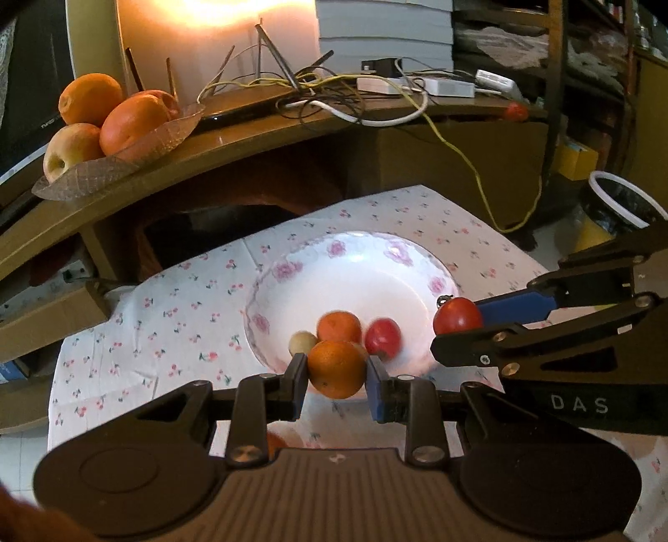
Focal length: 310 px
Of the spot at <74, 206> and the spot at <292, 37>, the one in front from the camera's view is the spot at <74, 206>.
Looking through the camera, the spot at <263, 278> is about 28.8 cm away.
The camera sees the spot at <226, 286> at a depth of 33.2 cm.
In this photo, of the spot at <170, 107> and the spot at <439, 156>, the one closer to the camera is the spot at <170, 107>.
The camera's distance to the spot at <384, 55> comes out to 59.7 cm.
